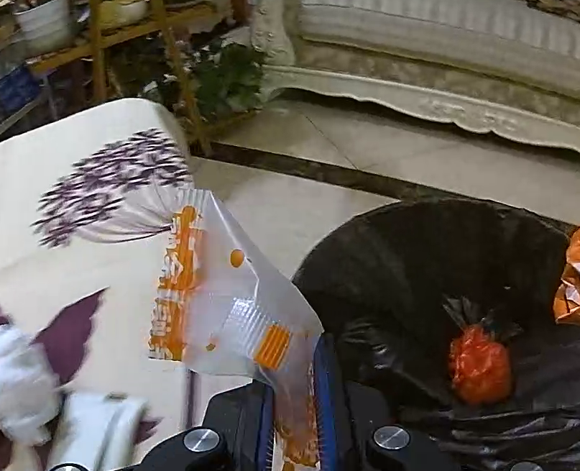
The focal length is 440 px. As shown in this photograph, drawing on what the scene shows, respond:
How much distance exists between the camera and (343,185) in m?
1.28

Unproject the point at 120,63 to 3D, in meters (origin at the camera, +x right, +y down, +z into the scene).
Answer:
(-0.493, -0.501, 1.147)

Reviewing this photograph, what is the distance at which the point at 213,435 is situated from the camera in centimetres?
7.7

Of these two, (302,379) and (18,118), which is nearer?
(302,379)

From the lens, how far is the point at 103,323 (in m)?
0.19

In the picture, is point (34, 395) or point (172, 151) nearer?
point (34, 395)

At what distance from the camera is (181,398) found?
16.3cm

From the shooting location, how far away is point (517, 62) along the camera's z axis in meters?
1.14

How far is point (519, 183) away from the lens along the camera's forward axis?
1.27 metres

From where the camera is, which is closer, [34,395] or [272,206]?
[34,395]

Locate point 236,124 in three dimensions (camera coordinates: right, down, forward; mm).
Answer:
(-192, -400, 1553)

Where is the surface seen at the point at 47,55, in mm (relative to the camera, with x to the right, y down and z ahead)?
(-621, -462, 938)

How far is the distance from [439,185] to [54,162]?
45.78 inches

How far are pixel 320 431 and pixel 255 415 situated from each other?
0.55 inches

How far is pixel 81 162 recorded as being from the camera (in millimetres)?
294

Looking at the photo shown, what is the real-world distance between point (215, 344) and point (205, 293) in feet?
0.04

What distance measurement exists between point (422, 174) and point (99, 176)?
1178mm

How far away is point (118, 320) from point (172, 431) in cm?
6.4

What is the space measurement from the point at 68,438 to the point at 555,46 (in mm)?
1441

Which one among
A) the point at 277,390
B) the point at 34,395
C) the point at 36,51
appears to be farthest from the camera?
the point at 36,51

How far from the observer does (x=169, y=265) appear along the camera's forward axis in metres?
0.11

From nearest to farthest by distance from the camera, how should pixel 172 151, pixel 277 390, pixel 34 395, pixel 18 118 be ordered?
1. pixel 277 390
2. pixel 34 395
3. pixel 172 151
4. pixel 18 118

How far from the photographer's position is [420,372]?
312mm
